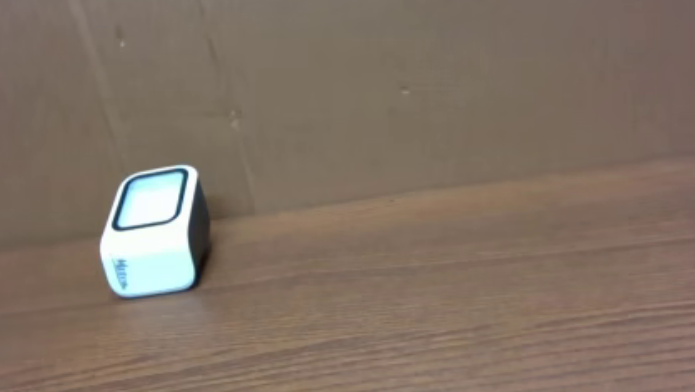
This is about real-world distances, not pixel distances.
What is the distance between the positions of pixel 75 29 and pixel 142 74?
0.086 meters

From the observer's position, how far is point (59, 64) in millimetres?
605

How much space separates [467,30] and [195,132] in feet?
1.042

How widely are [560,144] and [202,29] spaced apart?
16.05 inches

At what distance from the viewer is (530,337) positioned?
1.230 feet

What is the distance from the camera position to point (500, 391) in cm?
33.5

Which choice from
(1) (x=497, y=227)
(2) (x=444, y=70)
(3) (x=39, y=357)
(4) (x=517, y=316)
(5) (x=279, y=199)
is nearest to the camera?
(4) (x=517, y=316)

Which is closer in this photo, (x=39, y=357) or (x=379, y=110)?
(x=39, y=357)

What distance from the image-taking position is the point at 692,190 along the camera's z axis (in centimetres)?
53.2

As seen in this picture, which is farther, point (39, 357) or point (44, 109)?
point (44, 109)

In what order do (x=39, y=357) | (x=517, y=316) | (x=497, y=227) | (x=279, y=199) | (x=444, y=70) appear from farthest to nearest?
(x=279, y=199), (x=444, y=70), (x=497, y=227), (x=39, y=357), (x=517, y=316)

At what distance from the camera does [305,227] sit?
1.956ft

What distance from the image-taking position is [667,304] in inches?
15.24

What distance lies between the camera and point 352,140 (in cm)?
62.2

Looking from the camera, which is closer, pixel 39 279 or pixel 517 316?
pixel 517 316

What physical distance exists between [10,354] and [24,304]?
98mm

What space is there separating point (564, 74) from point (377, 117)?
19.6 centimetres

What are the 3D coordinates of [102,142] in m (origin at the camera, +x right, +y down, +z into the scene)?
(-0.297, -0.065, 0.637)

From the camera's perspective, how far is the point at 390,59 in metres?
0.587

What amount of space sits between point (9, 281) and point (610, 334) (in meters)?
0.622

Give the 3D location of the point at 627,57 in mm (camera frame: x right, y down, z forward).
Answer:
(280, -138, 575)

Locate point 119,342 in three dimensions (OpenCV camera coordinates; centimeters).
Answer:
(-19.8, 12.7, 44.8)

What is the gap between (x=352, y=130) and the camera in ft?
2.027
